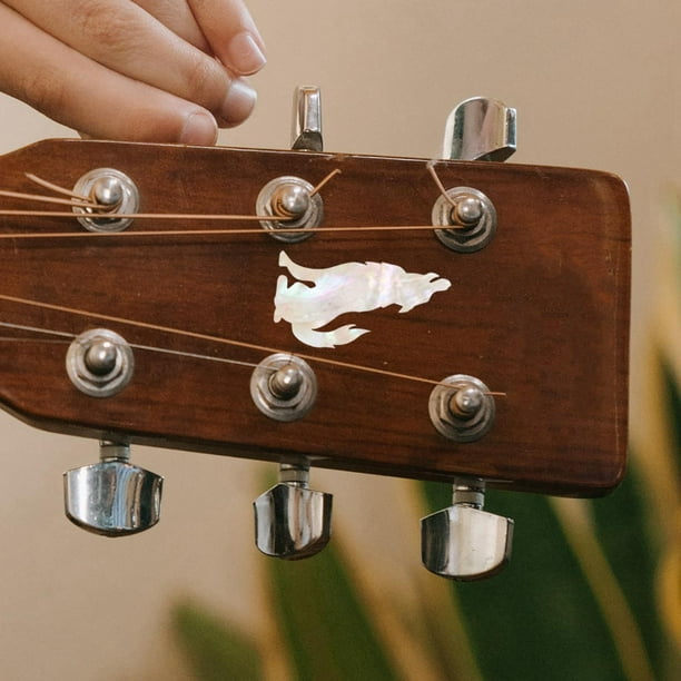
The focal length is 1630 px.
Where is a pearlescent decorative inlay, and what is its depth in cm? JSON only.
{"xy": [345, 297], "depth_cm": 36.1}
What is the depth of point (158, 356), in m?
0.352
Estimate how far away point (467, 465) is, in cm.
35.5
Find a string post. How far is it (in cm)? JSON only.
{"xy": [289, 208], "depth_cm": 35.8}
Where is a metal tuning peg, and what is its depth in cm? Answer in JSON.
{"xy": [112, 494], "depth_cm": 34.2}
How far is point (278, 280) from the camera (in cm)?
36.1
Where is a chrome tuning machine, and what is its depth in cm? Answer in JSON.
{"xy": [465, 519], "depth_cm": 35.0}
